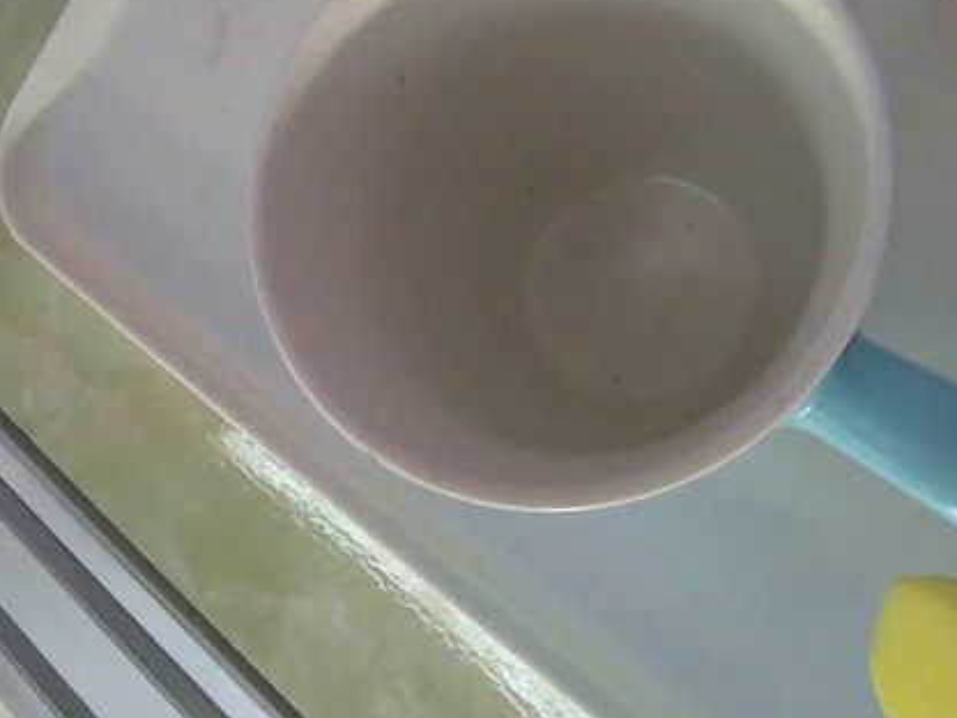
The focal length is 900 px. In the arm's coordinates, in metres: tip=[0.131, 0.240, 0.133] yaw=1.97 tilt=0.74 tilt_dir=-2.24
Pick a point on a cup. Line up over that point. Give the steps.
Cup: at (564, 201)
Spot straight below the gripper: (640, 536)
Gap right in the picture: about -0.009 m
Gap up in the picture: about 0.074 m
Picture right, in the arm's axes = (cos(yaw), sin(yaw)) = (cos(1.97), sin(1.97)) = (-0.389, 0.921)
Picture up, in the arm's axes = (-sin(yaw), cos(yaw)) = (-0.921, -0.389)
Move = gap right * picture right + gap up * picture up = -0.009 * (-0.389, 0.921) + 0.074 * (-0.921, -0.389) = (-0.065, -0.037) m
Goal = tip + move = (0.131, 0.240) + (-0.065, -0.037) = (0.066, 0.203) m
Length of the move = sqrt((-0.065)^2 + (-0.037)^2) = 0.075 m
Lined up before moving (within 0.02 m)? 0.075 >= 0.02, so no
